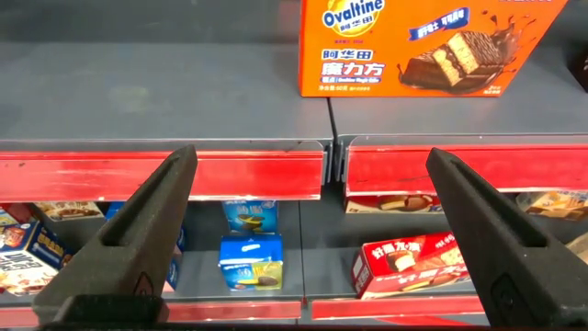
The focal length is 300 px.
the spot at pixel (114,49) z-depth - 289 mm.
distance between the spot at pixel (183,89) and the spot at pixel (114,49) - 100 mm.
depth of the spot at pixel (450,74) - 237 mm.
sensor-to-spot at pixel (183,89) distance - 256 mm.
viewer distance to the spot at pixel (48,98) - 243 mm.
the spot at pixel (495,168) depth (from camera) - 227 mm.
